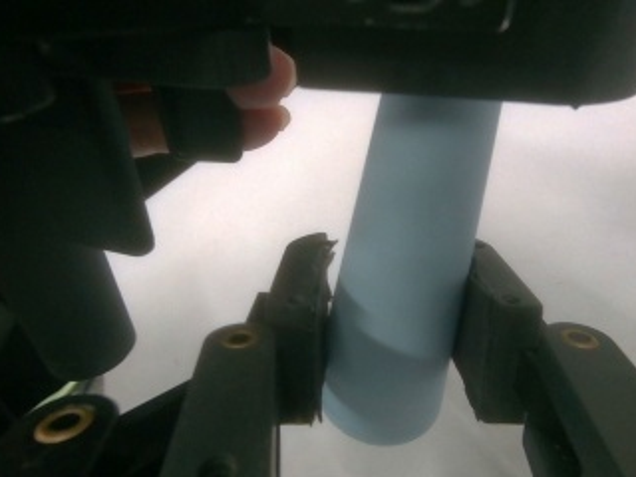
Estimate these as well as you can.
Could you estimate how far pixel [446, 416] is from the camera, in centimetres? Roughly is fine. I'd say 13 cm.
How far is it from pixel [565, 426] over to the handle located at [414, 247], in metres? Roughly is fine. Roughly 0.04 m.
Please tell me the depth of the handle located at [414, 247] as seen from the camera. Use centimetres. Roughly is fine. It's roughly 10 cm from the lens.
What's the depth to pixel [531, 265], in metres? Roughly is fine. The depth is 0.15 m.
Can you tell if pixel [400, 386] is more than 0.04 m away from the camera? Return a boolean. true
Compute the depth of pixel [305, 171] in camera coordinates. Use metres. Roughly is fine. Somewhere near 0.28 m.
